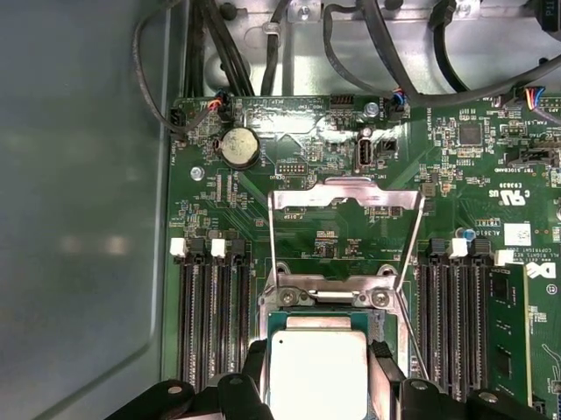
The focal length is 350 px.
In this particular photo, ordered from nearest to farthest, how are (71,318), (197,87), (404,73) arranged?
(71,318) → (404,73) → (197,87)

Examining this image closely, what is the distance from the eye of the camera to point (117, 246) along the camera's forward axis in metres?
0.146

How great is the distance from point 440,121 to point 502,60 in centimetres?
5.9

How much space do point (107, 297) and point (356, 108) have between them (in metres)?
0.152

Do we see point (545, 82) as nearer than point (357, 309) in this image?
No

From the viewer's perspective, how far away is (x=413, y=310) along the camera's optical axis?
17.6cm

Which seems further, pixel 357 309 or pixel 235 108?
pixel 235 108

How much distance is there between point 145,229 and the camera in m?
0.171

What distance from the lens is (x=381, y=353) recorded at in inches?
5.52

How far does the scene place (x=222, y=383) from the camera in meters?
0.106

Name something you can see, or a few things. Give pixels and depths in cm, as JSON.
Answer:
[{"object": "cpu cover", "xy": [298, 199], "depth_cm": 13.7}, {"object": "motherboard", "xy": [264, 176], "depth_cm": 18.8}]

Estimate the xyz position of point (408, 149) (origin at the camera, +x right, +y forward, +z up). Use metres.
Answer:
(0.069, 0.184, 0.036)

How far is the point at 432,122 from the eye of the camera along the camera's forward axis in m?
0.185

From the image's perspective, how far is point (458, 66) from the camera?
0.651 feet

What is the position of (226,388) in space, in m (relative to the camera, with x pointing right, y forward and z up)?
(-0.016, 0.103, -0.051)

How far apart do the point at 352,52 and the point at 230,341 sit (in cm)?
17.8

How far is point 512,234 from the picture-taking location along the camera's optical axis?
6.97 inches

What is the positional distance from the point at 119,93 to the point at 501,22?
0.213m
